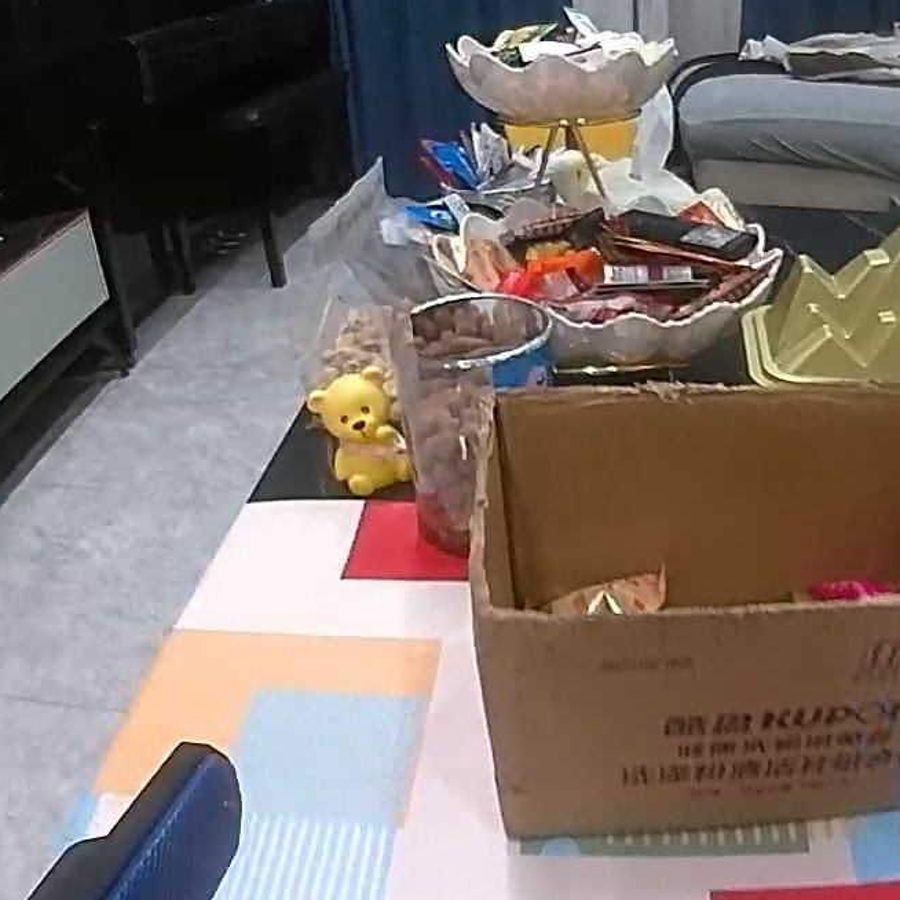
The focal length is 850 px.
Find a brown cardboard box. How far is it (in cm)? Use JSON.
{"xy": [730, 706], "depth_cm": 31.0}
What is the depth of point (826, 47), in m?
1.971
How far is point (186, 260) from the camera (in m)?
2.068
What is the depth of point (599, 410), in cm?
39.9
